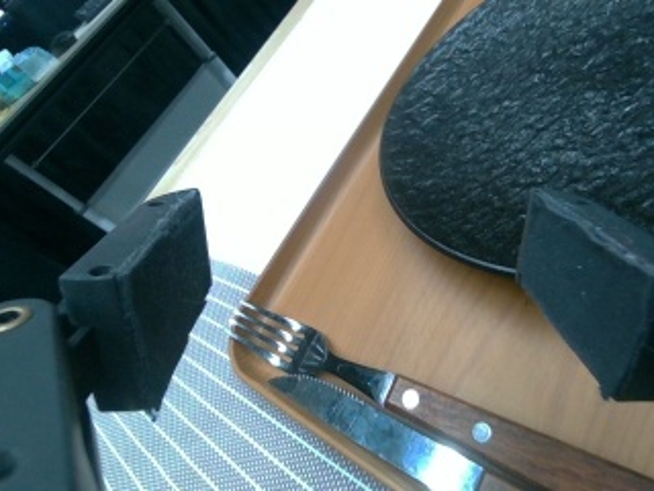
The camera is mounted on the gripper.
Prompt: How far is the fork located at (317, 354) from me, looking through this camera?
Response: approx. 20.0 cm

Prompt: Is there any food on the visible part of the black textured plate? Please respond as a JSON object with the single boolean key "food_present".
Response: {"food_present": false}

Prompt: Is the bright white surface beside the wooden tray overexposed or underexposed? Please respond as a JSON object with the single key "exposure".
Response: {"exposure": "overexposed"}

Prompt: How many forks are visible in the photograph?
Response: There is one fork visible in the photograph.

Prompt: Point (558, 43) vs point (593, 463): is the first one farther from the camera? Reply YES or NO.
Response: YES

Prompt: Point (133, 244) and point (334, 363): which one is nearer to the camera?
Response: point (133, 244)

Prompt: The knife located at (368, 430) or point (70, 301), which one's closer?
Response: point (70, 301)

